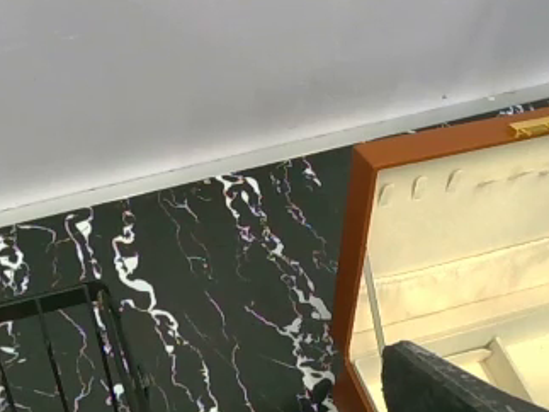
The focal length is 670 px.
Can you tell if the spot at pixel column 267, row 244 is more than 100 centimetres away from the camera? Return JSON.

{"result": false}

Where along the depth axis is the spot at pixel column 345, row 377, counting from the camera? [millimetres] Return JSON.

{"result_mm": 512}

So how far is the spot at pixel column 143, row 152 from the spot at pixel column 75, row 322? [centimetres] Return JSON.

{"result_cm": 19.5}

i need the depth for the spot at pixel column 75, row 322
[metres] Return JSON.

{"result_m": 0.559}

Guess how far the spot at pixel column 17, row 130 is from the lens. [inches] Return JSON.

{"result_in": 22.9}

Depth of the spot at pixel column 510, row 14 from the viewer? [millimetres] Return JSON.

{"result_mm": 759}

